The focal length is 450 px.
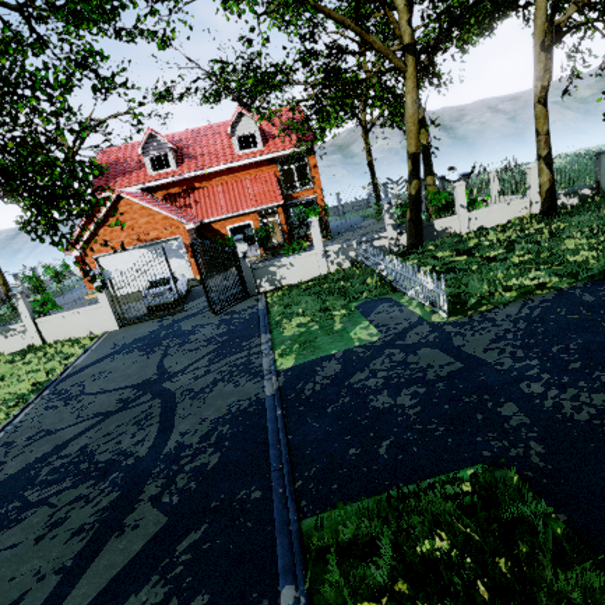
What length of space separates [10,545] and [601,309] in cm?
1154

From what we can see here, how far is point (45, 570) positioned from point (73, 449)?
3.70 metres

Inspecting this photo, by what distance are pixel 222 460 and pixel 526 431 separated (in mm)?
4760

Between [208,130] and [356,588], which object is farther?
[208,130]

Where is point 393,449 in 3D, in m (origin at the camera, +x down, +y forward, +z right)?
(2.20, 6.43, 1.35)

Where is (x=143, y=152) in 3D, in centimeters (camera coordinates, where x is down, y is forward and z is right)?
(-968, 3111, -1054)

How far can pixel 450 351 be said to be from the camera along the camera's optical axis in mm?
9249

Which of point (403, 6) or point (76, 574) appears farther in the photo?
point (403, 6)

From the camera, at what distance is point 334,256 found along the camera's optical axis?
2026 cm

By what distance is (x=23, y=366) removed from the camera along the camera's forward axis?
1644cm

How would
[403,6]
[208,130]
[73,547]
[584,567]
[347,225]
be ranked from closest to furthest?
1. [584,567]
2. [73,547]
3. [403,6]
4. [208,130]
5. [347,225]

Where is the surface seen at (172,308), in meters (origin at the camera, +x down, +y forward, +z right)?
(0.37, 21.39, -6.16)

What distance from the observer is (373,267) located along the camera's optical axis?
17.7 m

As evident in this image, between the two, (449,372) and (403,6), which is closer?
(449,372)

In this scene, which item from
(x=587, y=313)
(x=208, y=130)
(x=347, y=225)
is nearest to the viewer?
(x=587, y=313)

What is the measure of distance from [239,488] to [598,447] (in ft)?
16.1

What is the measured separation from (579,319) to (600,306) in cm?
78

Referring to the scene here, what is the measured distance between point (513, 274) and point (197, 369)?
904cm

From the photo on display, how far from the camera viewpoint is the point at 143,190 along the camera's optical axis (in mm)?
31592

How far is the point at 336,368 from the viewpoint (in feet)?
32.4

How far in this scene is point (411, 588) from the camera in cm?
406

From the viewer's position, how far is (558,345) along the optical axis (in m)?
8.24

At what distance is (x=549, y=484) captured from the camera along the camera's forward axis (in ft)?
16.4
